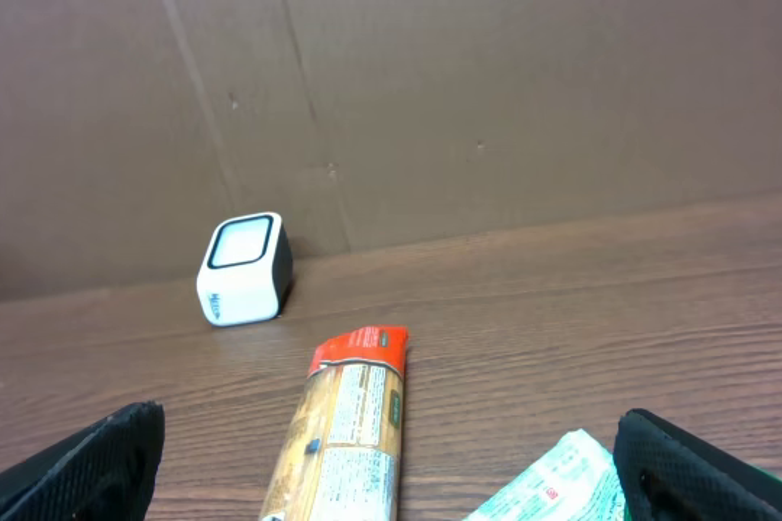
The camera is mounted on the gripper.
Tell me how wide the small white boxy scanner is. A rough figure will do. -> 4 inches
What depth would a depth sensor at the camera report for the small white boxy scanner? A rough figure will do. -> 20 inches
